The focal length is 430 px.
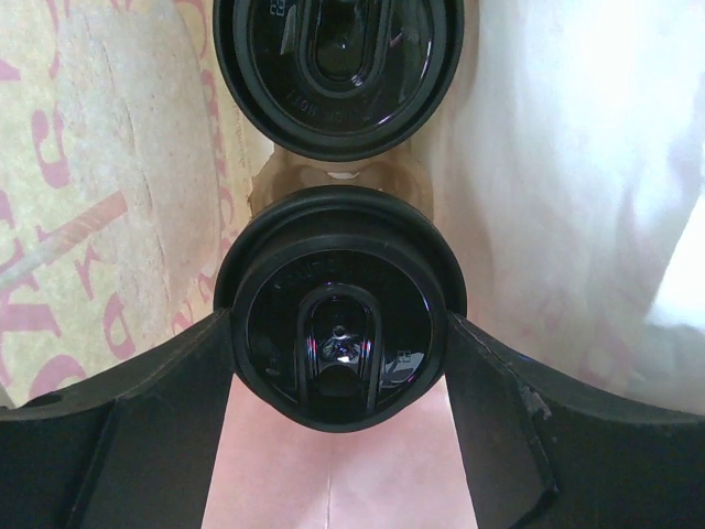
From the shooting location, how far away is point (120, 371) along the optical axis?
0.090 meters

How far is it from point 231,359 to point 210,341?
0.024 m

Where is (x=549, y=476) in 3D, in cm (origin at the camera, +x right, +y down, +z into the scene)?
(3.4, 3.5, 7.1)

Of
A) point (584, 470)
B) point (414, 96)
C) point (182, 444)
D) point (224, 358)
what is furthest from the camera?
point (414, 96)

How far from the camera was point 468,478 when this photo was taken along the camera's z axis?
0.382 ft

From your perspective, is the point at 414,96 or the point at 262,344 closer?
the point at 262,344

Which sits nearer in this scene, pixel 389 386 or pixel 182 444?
pixel 182 444

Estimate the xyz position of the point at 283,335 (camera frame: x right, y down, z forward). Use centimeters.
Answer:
(-1.9, 2.2, 14.0)

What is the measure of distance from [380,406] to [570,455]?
8.5cm

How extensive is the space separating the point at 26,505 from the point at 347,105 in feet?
0.502

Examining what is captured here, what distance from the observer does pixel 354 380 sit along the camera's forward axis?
14.5 cm

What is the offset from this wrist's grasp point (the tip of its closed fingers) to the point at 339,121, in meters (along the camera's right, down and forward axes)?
(0.000, -0.076, 0.021)

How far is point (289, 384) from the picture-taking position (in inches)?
5.68

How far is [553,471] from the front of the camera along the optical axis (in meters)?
0.070

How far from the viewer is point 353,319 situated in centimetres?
13.9

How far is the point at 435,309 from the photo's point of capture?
0.134 metres

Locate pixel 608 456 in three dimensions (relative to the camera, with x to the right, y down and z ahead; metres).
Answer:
(0.035, 0.025, 0.056)

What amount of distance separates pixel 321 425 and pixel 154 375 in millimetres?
72

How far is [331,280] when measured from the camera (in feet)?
0.441

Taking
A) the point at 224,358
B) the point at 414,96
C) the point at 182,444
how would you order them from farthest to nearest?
the point at 414,96, the point at 224,358, the point at 182,444

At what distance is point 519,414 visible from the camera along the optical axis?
8.3 cm

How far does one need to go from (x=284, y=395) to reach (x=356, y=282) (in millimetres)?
46

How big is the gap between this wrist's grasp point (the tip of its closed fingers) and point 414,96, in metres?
0.090

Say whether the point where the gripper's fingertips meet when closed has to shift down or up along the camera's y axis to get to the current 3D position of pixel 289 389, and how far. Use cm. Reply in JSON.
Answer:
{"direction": "down", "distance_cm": 2.3}

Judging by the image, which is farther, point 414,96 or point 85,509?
point 414,96

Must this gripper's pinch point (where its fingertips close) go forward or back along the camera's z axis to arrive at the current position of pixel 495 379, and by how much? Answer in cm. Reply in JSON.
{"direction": "back", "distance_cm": 5.3}
